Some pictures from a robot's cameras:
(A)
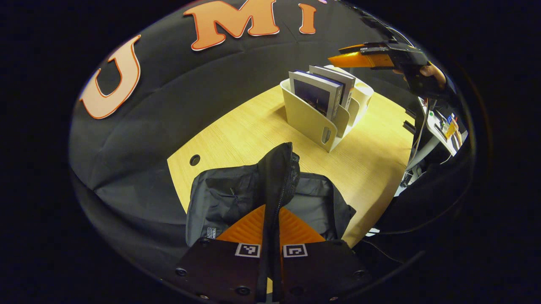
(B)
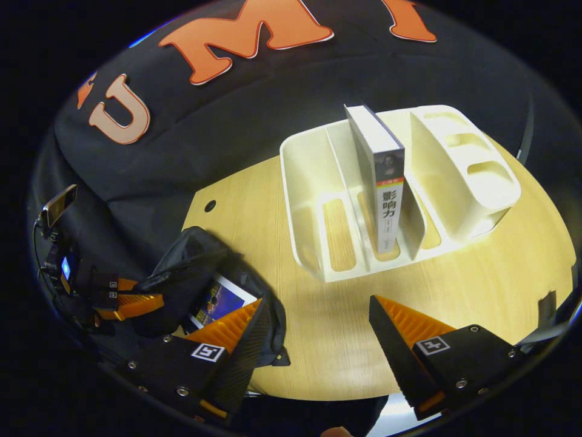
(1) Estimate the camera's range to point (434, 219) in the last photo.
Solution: 29.7 cm
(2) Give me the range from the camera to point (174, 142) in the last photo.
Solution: 51.6 cm
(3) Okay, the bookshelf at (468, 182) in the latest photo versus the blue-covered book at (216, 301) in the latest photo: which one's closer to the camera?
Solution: The bookshelf
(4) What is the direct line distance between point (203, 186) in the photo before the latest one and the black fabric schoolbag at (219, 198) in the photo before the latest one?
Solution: 6.4 cm
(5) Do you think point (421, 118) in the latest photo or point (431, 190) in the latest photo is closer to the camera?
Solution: Point (421, 118) in the latest photo
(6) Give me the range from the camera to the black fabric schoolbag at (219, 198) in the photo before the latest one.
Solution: 34.2 cm
